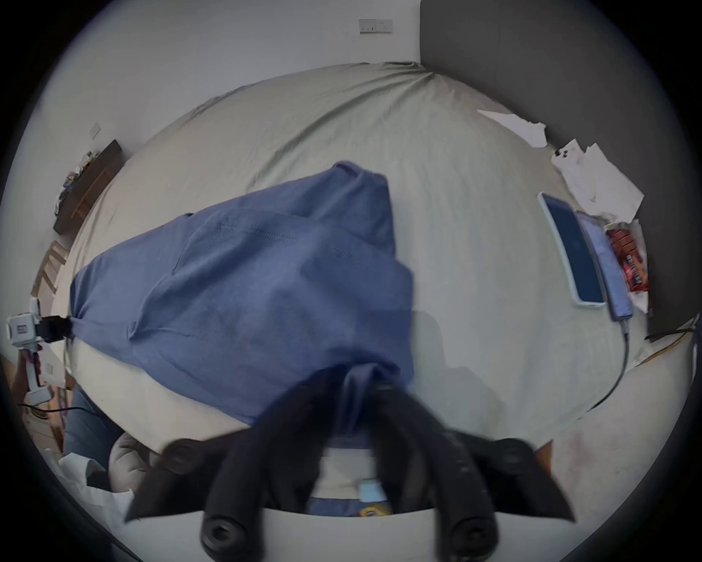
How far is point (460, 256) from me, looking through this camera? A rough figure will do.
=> 0.15 m
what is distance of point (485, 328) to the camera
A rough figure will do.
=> 0.13 m
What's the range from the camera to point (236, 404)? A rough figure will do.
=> 0.11 m
